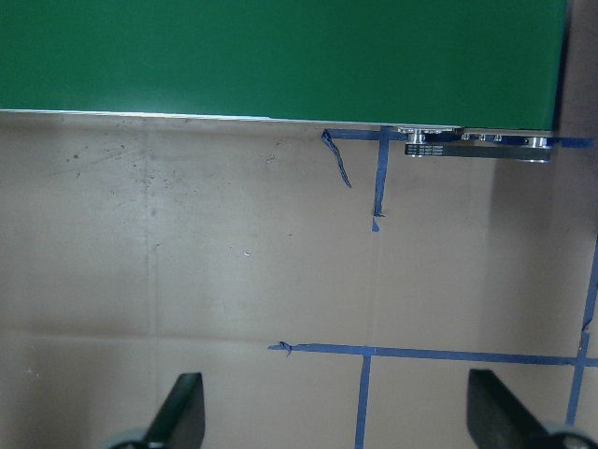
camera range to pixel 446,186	46 cm
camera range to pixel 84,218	48 cm
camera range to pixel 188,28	37 cm
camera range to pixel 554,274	47 cm
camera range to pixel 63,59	38 cm
